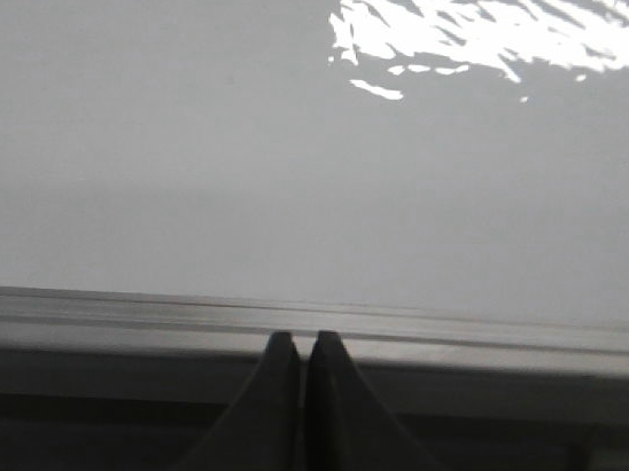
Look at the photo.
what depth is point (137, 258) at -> 19.1 cm
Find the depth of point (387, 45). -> 20.6 cm
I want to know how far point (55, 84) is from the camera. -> 19.7 cm
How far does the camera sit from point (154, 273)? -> 19.1 cm
